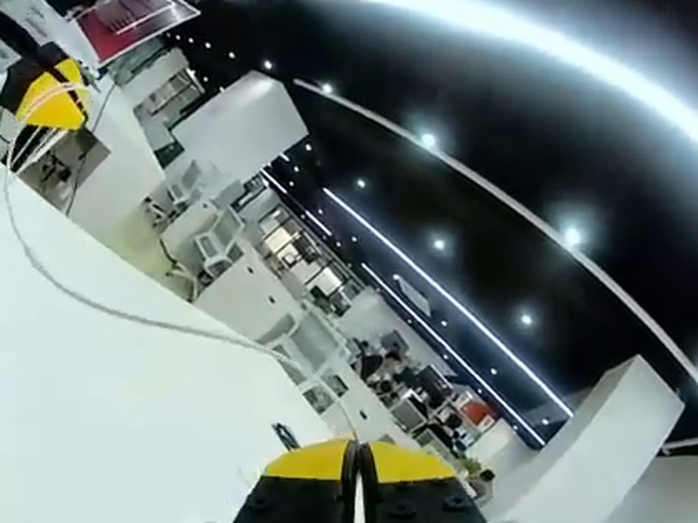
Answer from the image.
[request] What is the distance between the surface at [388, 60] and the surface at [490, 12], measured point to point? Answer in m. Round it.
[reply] Straight line: 1.69 m.
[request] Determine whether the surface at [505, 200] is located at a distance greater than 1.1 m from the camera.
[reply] yes
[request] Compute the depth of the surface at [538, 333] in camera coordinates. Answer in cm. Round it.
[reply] Roughly 387 cm from the viewpoint.
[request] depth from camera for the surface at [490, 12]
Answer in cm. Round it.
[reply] Roughly 143 cm.
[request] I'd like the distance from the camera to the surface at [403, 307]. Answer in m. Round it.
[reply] Its depth is about 4.84 m.
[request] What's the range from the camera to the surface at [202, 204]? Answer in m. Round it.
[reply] It's roughly 3.50 m from the lens.
